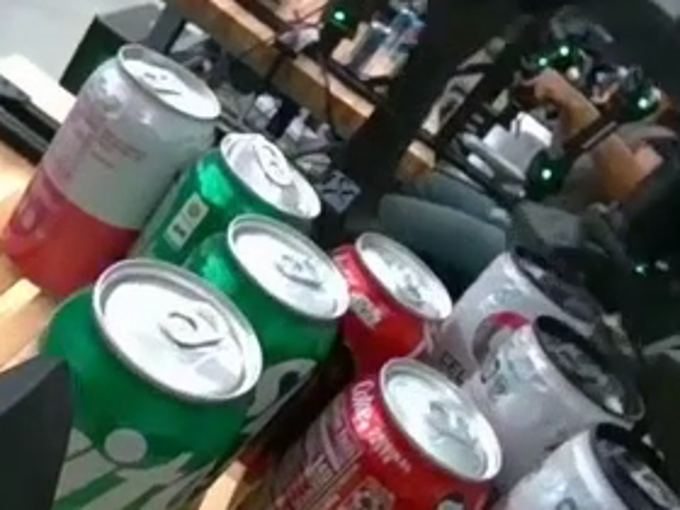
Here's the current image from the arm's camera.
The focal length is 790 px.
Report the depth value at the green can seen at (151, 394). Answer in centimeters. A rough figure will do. approximately 21 cm
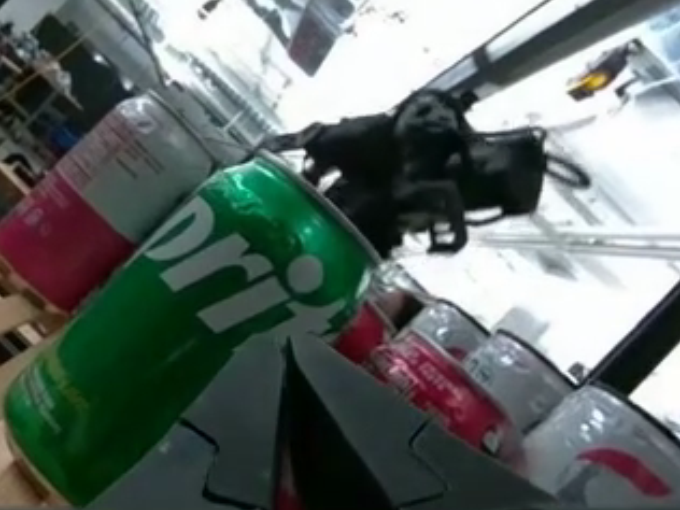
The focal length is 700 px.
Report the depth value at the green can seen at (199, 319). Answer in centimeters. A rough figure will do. approximately 20 cm
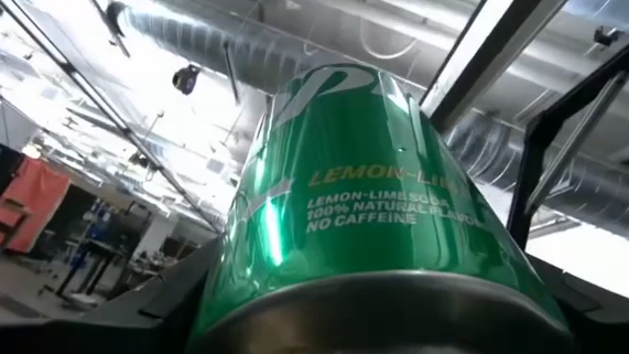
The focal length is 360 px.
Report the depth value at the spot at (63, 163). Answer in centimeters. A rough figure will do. approximately 559 cm
